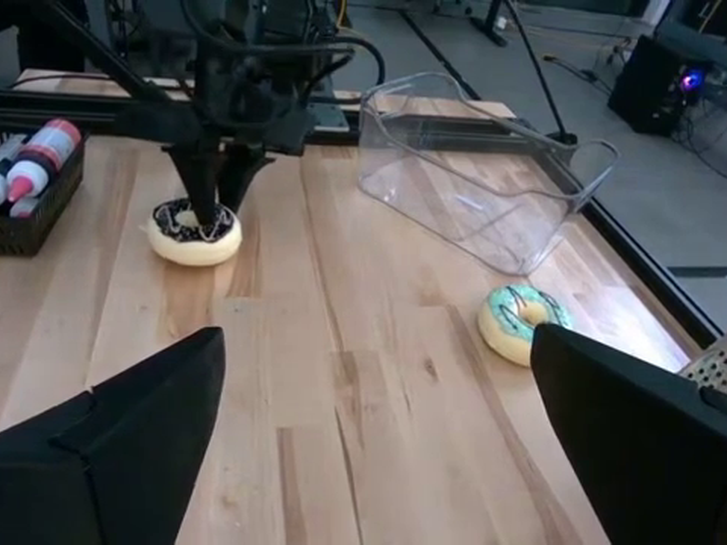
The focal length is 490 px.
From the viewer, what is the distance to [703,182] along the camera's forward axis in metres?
2.858

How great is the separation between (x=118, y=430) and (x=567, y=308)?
487 millimetres

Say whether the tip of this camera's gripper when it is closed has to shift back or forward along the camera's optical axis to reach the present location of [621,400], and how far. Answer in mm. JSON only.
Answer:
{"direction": "back", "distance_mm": 30}

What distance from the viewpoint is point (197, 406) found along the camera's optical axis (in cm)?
8.9

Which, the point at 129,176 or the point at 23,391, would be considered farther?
the point at 129,176

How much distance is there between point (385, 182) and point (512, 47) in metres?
4.258

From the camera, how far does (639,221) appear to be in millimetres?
2400

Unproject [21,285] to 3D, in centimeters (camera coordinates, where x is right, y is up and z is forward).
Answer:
(-28.3, -1.1, 39.4)

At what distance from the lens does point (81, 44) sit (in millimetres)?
515

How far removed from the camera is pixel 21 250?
40.7cm

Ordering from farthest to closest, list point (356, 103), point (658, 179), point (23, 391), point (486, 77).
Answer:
point (486, 77)
point (658, 179)
point (356, 103)
point (23, 391)

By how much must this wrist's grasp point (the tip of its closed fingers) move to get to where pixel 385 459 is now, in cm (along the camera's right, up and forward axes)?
(0.8, -11.0, 23.0)

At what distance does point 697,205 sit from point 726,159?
0.698 meters

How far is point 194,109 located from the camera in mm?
376

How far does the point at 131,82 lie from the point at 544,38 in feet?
16.157

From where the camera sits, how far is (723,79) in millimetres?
3106

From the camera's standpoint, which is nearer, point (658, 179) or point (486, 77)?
point (658, 179)

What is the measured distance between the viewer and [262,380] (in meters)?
0.368

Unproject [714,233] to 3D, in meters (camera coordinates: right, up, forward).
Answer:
(1.697, 0.188, 2.426)

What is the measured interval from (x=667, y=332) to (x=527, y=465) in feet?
0.777

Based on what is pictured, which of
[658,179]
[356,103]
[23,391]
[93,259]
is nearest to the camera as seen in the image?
[23,391]

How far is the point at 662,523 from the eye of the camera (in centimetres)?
7.3

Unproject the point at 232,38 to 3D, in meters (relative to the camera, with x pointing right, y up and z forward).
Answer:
(-0.098, 0.175, 0.362)

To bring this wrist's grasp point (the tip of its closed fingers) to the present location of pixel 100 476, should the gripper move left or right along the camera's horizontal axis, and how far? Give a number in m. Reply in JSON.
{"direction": "left", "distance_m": 0.039}

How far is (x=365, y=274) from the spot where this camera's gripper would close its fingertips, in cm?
36.9
